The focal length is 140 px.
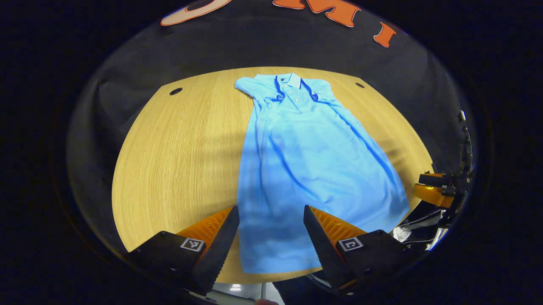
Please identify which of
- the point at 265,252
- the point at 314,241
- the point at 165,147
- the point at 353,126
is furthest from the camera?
the point at 353,126

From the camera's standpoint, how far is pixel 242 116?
0.306 m

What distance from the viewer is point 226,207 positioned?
7.64 inches

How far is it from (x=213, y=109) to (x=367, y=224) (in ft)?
1.506

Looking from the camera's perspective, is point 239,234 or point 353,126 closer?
point 239,234

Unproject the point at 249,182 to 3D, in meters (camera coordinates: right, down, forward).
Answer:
(-0.036, 0.050, 0.216)

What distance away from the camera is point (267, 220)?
7.16 inches

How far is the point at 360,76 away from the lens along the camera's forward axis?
1.900 feet

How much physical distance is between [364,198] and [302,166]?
0.468ft

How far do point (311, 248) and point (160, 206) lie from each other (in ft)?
0.906

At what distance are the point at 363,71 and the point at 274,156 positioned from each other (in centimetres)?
86.7

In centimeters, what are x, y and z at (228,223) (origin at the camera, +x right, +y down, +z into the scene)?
(-4.2, 7.6, 11.4)

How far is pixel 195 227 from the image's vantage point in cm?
9.1

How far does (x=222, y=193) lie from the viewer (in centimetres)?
20.7

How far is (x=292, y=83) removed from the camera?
1.322 ft

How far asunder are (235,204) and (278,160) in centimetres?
11.1

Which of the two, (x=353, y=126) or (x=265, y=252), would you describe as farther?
(x=353, y=126)

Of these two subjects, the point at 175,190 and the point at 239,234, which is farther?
the point at 175,190

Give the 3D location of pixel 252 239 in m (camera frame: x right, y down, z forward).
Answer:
(-0.027, 0.141, 0.164)

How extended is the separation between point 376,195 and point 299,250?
7.44 inches

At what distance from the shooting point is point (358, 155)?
0.253m

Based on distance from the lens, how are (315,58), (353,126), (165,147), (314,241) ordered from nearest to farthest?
(314,241), (165,147), (353,126), (315,58)

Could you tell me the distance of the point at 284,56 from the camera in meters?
0.453
